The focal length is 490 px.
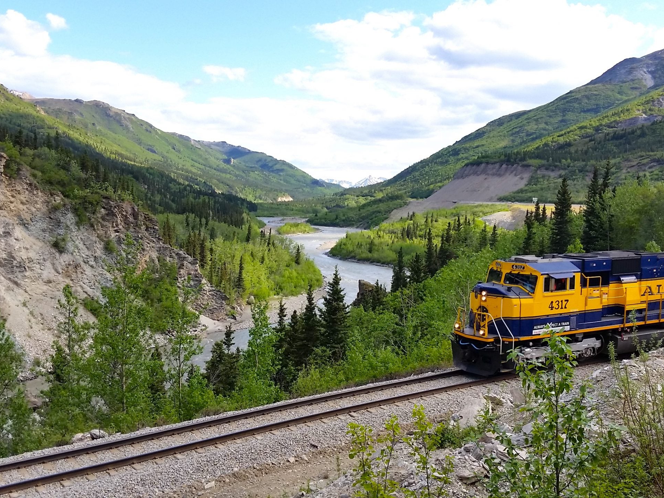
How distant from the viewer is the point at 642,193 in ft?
144

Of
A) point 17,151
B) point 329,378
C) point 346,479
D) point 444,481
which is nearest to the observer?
point 444,481

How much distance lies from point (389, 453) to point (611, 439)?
2.89m

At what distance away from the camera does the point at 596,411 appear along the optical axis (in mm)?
6308

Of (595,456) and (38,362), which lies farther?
(38,362)

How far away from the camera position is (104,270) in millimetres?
68705

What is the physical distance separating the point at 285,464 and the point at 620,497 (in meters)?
7.93

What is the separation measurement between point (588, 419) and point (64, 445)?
44.2 ft

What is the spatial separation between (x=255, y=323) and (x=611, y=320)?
1961 cm

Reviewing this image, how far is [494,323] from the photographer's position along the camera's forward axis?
1654cm

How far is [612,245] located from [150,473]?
48200mm

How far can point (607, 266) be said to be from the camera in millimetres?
18132

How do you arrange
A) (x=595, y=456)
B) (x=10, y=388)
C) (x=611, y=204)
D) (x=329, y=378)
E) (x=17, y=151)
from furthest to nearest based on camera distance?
(x=17, y=151)
(x=611, y=204)
(x=10, y=388)
(x=329, y=378)
(x=595, y=456)

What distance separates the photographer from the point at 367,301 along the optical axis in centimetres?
5829

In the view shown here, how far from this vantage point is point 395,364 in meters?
21.5

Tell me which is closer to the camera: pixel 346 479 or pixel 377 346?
pixel 346 479

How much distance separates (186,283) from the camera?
2645 cm

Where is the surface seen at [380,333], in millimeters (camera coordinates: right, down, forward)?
(3756, 6508, 37631)

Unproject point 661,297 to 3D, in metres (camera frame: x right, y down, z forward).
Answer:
(13.19, 1.96, 18.97)

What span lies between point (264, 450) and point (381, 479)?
3760mm

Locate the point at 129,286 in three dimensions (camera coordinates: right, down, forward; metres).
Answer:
(-9.92, 1.85, 24.78)

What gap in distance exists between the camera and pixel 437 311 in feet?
123

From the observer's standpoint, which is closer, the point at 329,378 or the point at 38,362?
the point at 329,378
